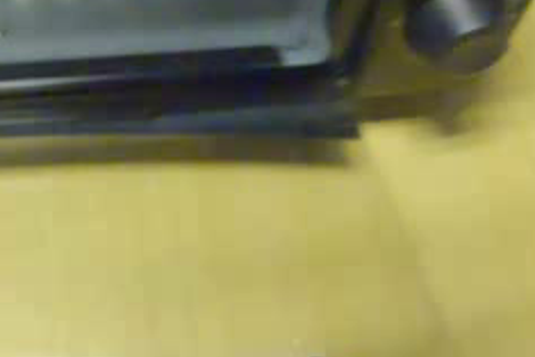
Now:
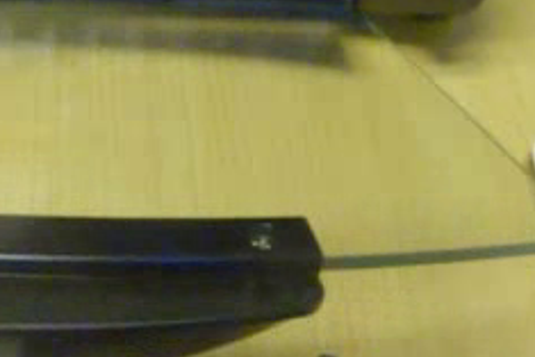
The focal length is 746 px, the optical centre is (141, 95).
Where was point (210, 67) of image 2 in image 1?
[204, 171]
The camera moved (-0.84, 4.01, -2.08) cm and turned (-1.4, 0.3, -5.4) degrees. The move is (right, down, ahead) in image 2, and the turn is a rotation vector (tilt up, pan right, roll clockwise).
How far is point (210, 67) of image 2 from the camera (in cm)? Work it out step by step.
Same point in image 1: (204, 171)
Lens distortion: too large to triangulate
Depth ≈ 29.3 cm
